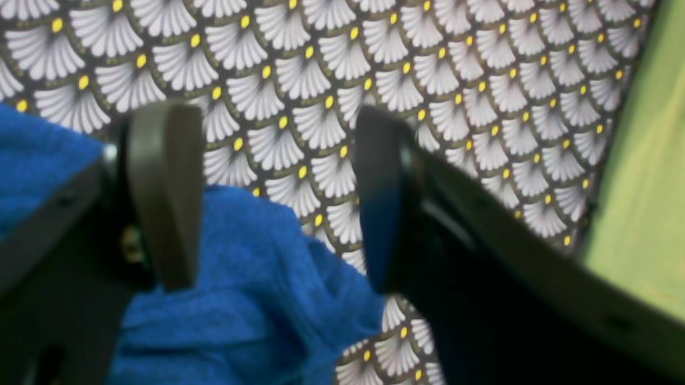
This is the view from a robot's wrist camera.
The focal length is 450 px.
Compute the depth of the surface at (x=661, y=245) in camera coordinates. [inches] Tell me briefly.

14.3 inches, roughly.

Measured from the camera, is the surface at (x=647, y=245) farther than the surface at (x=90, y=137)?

Yes

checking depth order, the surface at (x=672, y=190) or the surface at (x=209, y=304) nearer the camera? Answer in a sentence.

The surface at (x=209, y=304) is closer to the camera.

